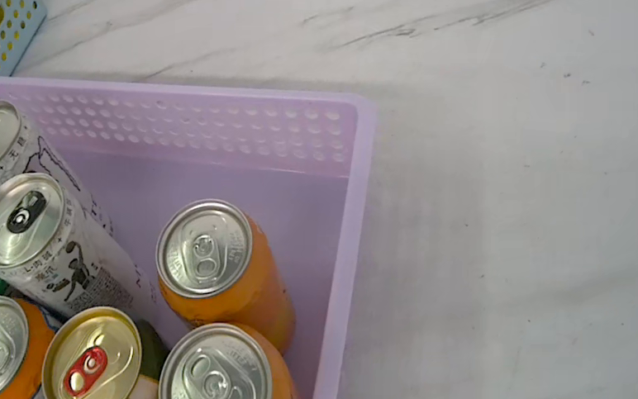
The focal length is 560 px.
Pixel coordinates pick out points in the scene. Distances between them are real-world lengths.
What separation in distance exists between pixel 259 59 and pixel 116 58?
0.157m

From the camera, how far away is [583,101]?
1.474 ft

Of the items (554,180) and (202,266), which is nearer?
(202,266)

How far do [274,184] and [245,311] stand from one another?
157 mm

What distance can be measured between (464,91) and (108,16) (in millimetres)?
380

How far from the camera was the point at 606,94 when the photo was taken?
450 mm

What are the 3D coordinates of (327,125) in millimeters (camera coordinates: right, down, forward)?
(3, -50, 395)

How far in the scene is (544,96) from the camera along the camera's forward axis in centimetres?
45.5

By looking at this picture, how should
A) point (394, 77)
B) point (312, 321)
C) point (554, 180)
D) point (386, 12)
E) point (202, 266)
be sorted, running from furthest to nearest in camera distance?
1. point (386, 12)
2. point (394, 77)
3. point (554, 180)
4. point (312, 321)
5. point (202, 266)

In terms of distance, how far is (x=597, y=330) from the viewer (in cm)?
37.4

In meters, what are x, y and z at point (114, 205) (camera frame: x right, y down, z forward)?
(-0.175, 0.004, 0.450)

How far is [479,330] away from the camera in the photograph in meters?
0.380

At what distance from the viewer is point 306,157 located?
0.430m

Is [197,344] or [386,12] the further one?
[386,12]

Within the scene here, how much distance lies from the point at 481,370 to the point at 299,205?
0.156 meters

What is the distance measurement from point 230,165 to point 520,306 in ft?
0.740

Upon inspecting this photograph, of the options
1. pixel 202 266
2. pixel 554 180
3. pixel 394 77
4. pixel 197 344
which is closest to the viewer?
pixel 197 344

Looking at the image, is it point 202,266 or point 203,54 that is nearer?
point 202,266

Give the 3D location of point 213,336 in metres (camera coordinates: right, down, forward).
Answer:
(-0.054, 0.061, 0.275)

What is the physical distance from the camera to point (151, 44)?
543 mm

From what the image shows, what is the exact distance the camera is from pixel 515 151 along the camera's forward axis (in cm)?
43.5

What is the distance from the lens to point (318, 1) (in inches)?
21.18

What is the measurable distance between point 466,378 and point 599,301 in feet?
0.303
